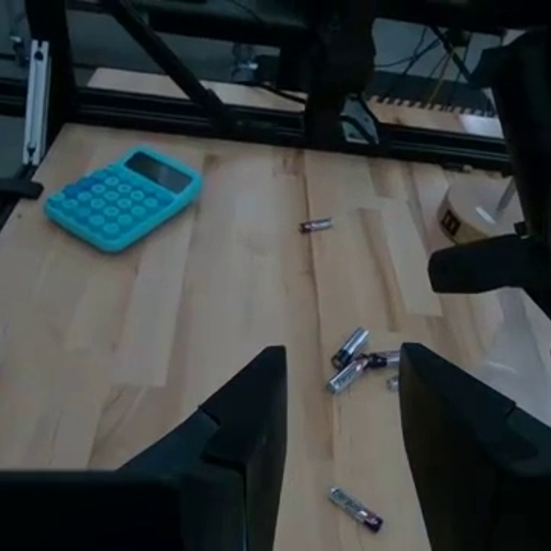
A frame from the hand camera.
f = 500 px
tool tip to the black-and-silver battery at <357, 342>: 36.7cm
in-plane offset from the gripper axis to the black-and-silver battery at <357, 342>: Right by 5.5cm, down by 16.5cm
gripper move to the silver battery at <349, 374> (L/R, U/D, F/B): Right by 4.5cm, down by 18.1cm, forward by 29.2cm
